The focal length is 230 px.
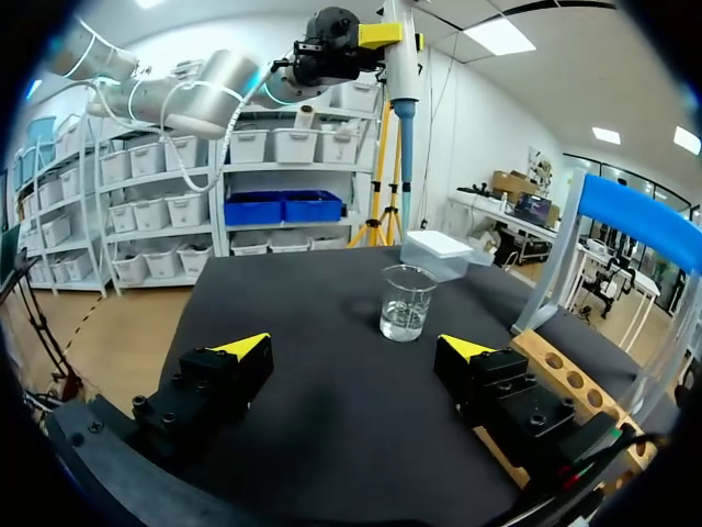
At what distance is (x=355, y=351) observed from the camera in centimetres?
25.8

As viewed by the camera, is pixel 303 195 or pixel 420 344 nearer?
pixel 420 344

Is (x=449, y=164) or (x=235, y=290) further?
(x=449, y=164)

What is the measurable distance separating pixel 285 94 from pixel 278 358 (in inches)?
15.23

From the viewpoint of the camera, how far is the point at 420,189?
2.48m

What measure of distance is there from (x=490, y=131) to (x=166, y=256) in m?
3.99

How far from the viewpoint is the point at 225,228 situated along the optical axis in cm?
144.5

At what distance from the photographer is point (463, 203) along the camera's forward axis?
2.13 m

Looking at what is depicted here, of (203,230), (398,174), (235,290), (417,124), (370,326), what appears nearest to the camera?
(370,326)

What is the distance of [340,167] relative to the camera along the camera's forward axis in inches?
62.48

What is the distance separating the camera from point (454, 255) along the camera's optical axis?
418 millimetres

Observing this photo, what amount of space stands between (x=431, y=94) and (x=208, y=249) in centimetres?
272.1

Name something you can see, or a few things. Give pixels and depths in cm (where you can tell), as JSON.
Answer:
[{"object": "pipette", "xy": [400, 78], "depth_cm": 15.6}, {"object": "beaker", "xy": [407, 303]}]

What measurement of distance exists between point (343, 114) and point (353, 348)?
5.315 feet

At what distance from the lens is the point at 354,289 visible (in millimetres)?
395

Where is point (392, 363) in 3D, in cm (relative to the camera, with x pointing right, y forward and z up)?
(4.2, 24.2, -12.3)

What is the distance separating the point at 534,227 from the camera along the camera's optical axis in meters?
1.40

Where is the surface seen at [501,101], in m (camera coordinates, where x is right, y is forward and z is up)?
(2.215, 2.390, 2.338)
